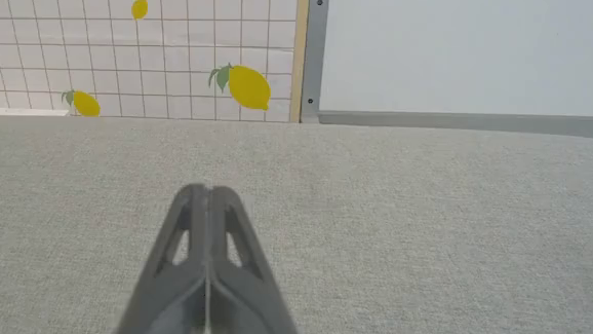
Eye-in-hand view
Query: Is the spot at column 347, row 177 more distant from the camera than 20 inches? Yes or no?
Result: No.
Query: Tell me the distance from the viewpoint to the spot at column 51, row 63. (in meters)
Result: Approximately 0.926 meters.
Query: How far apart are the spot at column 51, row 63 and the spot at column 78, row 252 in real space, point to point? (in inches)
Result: Close to 30.3 inches.
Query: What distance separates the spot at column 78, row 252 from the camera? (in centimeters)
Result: Around 28.9 centimeters.
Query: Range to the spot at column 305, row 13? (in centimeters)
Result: 90.6 centimeters, roughly.
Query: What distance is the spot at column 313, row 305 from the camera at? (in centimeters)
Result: Around 27.5 centimeters.
